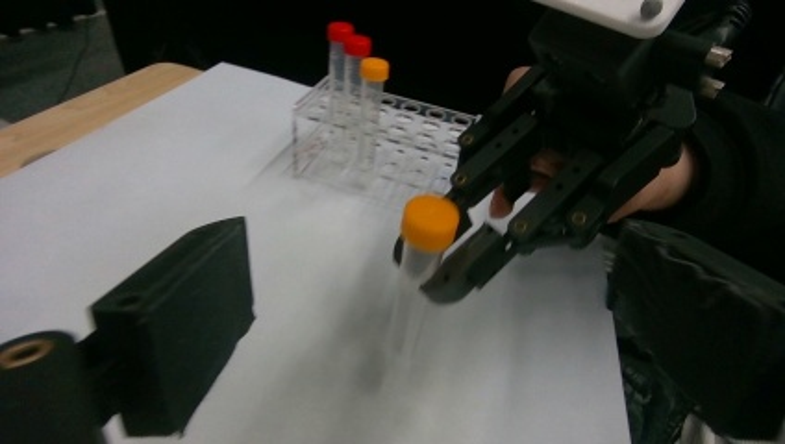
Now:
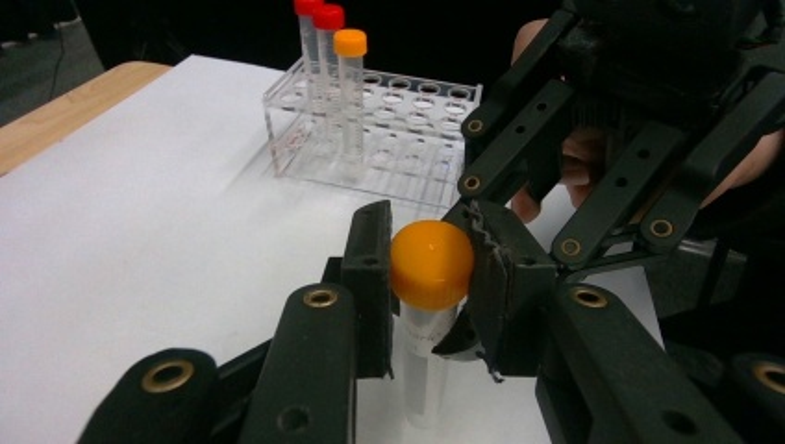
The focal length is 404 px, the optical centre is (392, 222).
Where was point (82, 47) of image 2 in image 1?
[99, 40]
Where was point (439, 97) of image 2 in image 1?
[444, 122]
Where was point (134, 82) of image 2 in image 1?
[167, 81]
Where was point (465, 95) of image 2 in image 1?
[466, 122]
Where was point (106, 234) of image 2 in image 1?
[142, 211]
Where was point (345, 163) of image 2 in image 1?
[357, 171]
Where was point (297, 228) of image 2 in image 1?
[310, 223]
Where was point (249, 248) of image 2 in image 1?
[267, 236]
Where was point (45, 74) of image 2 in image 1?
[61, 63]
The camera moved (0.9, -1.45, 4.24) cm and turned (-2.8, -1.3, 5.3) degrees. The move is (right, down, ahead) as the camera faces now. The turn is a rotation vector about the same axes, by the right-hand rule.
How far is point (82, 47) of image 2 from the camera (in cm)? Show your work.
In image 1: (99, 40)
Lens distortion: small
Without the rotation = (99, 40) rotated by (2.8, 1.3, -5.3) degrees = (90, 47)
Disparity in x = 90 - 82 = 8 px, too small to triangulate
Estimated depth ~ 187.9 cm
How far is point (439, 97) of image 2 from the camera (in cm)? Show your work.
In image 1: (444, 122)
Lens distortion: small
Without the rotation = (444, 122) rotated by (2.8, 1.3, -5.3) degrees = (444, 96)
Disparity in x = 444 - 439 = 5 px, too small to triangulate
Estimated depth ~ 32.5 cm
